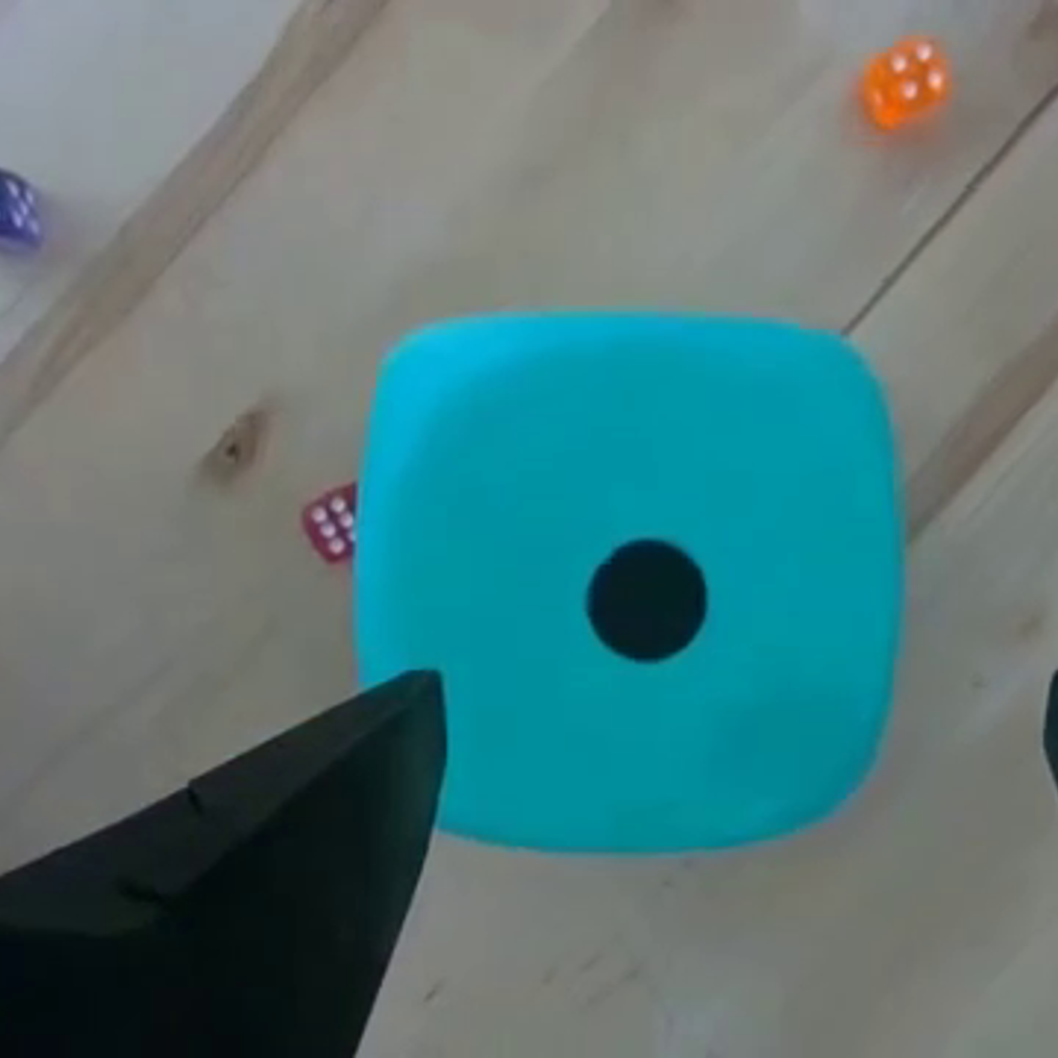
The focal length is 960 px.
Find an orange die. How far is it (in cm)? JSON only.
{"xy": [909, 77], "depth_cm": 20.5}
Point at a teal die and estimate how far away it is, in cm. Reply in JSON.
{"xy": [630, 483], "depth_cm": 13.4}
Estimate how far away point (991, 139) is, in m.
0.216
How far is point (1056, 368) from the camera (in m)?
0.222
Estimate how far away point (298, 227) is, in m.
0.203
